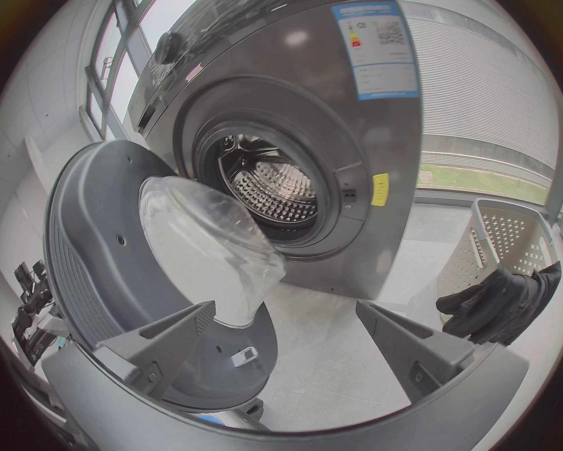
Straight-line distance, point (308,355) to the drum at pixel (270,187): 0.644m.
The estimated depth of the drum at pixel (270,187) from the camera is 0.607m.
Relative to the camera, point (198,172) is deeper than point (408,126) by 0.202m.
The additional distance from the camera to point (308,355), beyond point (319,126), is 0.261m.
